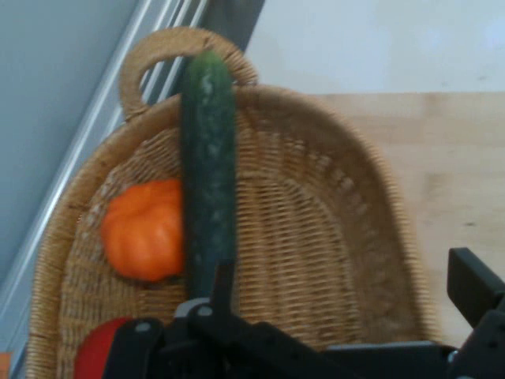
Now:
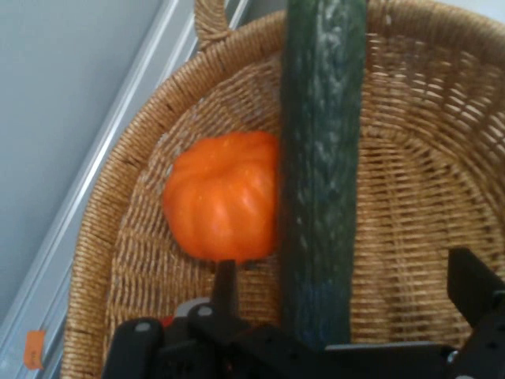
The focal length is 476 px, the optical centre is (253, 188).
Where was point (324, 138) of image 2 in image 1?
[207, 185]
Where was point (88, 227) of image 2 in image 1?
[43, 258]
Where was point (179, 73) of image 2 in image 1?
[109, 139]
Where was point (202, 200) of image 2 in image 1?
[128, 233]
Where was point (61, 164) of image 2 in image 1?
[22, 208]
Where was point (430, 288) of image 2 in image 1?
[299, 287]
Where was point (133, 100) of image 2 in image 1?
[83, 151]
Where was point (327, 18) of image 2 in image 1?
[204, 105]
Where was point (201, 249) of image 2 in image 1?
[129, 270]
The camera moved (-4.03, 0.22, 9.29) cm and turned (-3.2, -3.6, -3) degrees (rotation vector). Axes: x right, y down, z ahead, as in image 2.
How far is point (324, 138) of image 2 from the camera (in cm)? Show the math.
In image 1: (207, 185)
Lens distortion: small
With the camera's turn undone = (207, 185) rotated by (3.2, 3.6, 3) degrees = (238, 157)
Shift in x = 238 - 324 = -86 px
Pixels from centre = 238 - 253 = -15 px
Depth = (focal length * move right - pixels from centre * move ahead) / shift = (476 * (-4.03) - (-15) * 9.29) / (-86) = (-1918.28 - (-139.35)) / (-86) = -1778.93 / (-86) = 20.7 cm
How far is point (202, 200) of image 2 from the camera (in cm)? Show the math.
In image 1: (128, 233)
Lens distortion: small
With the camera's turn undone = (128, 233) rotated by (3.2, 3.6, 3) degrees = (158, 200)
Shift in x = 158 - 202 = -44 px
Pixels from centre = 158 - 253 = -95 px
Depth = (focal length * move right - pixels from centre * move ahead) / shift = (476 * (-4.03) - (-95) * 9.29) / (-44) = (-1918.28 - (-882.55)) / (-44) = -1035.73 / (-44) = 23.5 cm
